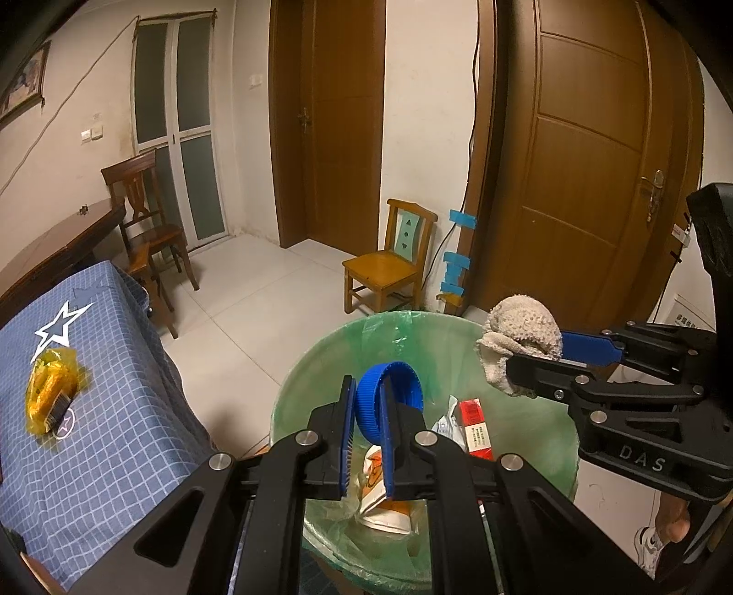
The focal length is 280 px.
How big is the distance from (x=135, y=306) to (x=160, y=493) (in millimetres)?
402

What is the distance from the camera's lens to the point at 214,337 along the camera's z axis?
121.2 cm

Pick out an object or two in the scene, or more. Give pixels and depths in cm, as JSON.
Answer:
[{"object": "blue plastic lid", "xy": [368, 402], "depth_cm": 10.9}, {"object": "green-lined trash bin", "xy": [316, 366], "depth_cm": 23.2}]

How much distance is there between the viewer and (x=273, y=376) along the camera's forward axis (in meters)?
1.056

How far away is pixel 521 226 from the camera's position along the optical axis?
1075mm

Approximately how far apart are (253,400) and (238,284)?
87.2cm

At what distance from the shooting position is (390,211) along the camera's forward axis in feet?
4.006

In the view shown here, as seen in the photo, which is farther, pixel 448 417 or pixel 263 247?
pixel 263 247

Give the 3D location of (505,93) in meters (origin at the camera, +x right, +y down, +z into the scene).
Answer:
(0.562, -0.886, 0.776)

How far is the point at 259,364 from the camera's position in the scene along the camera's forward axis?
3.625 feet

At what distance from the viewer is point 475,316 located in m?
1.347

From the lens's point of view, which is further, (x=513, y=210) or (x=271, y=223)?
(x=271, y=223)

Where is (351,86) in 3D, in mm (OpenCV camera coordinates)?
(-87, -1236, 1180)

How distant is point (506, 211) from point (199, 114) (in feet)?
7.155

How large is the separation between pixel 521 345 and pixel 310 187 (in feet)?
6.322

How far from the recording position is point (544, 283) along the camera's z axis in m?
1.121

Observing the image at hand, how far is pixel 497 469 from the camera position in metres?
0.064
